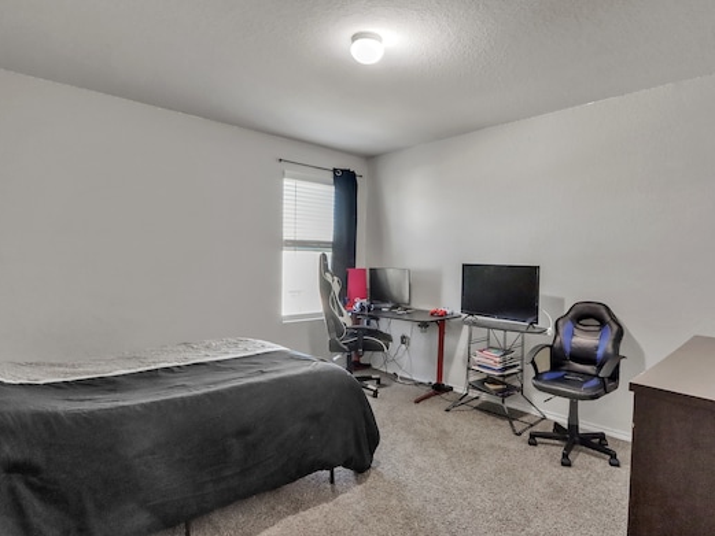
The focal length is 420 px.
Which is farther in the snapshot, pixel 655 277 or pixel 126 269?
pixel 126 269

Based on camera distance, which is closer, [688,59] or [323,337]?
[688,59]

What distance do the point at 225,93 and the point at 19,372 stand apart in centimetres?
219

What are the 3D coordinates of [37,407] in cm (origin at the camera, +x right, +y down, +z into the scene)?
(-122, 54, 170)

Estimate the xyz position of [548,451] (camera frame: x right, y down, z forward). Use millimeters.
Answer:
(1308, 1256, 2789)

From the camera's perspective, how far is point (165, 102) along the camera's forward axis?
3.41m

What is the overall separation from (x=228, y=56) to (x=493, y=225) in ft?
8.34

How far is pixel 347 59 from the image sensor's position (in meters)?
2.55

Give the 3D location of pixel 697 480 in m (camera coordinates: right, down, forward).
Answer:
(1.03, 0.65, 1.21)

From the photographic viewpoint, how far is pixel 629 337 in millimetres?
2930

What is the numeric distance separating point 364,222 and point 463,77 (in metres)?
2.52

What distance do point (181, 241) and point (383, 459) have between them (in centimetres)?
245

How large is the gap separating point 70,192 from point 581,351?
12.9ft

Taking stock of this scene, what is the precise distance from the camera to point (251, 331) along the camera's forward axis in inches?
163

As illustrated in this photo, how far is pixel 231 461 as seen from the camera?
201cm

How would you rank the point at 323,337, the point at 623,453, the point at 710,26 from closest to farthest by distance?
the point at 710,26 → the point at 623,453 → the point at 323,337

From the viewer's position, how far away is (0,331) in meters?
2.98

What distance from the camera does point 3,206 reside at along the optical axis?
297cm

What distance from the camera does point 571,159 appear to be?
3.23m

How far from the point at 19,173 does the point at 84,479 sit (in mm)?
2354

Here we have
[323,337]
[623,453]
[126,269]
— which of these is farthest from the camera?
[323,337]

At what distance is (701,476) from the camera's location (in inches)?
47.4

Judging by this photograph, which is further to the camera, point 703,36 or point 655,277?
point 655,277
